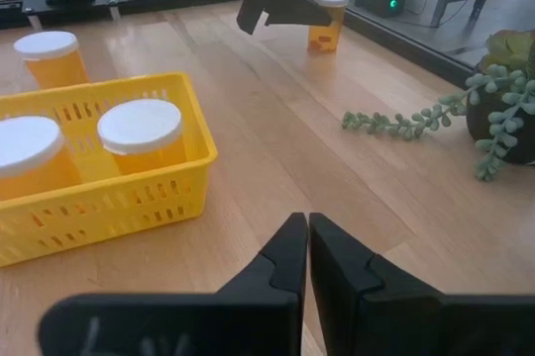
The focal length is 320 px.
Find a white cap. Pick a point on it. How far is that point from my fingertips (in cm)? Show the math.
Where the fingertips would meet: at (310, 232), depth ≈ 10.9 cm
White cap: at (139, 127), depth ≈ 17.9 cm
Forward = object depth - fingertip depth = 17.9 - 10.9 = 7.0 cm
Right of the fingertips ≈ -8.8 cm
Down from the fingertips ≈ -4.7 cm
Distance = sqrt(forward^2 + right^2 + down^2) = sqrt(7.0^2 + (-8.8)^2 + (-4.7)^2) = 12.2 cm
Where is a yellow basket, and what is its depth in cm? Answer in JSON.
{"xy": [20, 228], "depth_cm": 16.8}
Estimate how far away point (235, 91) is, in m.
0.348
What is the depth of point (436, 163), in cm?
27.0
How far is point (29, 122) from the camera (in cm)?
17.8
